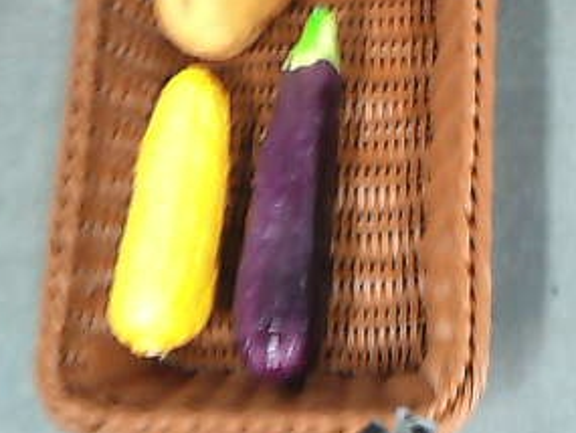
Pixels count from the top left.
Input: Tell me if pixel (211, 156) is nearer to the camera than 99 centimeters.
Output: Yes
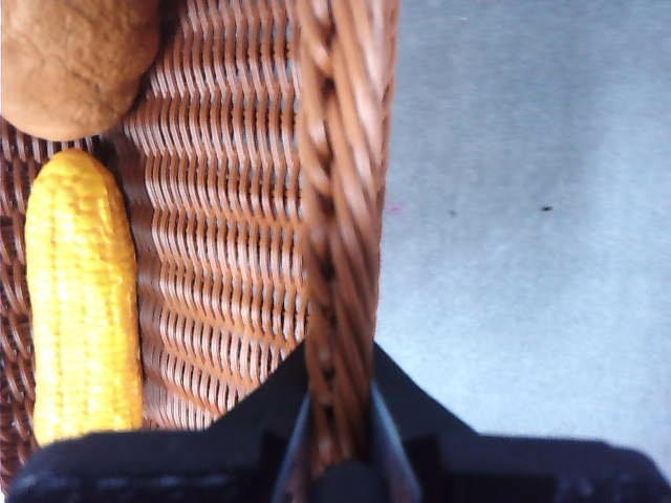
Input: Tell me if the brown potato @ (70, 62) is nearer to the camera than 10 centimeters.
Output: No
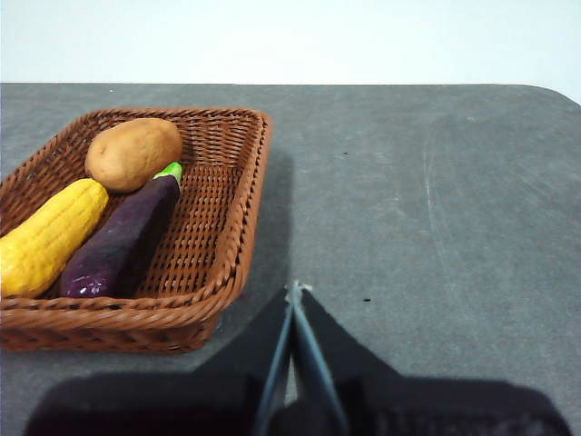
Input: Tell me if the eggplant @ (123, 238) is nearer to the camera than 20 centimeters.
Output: No
